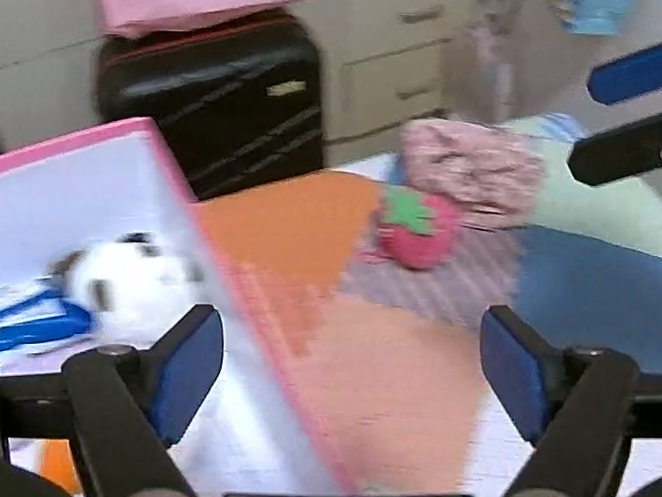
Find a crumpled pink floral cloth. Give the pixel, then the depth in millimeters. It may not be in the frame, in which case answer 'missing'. (473, 165), 491 millimeters
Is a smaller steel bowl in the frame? no
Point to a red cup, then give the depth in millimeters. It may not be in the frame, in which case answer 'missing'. missing
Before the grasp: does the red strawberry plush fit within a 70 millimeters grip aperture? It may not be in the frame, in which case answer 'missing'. yes
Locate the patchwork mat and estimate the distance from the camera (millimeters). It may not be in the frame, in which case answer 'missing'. (425, 352), 392 millimeters
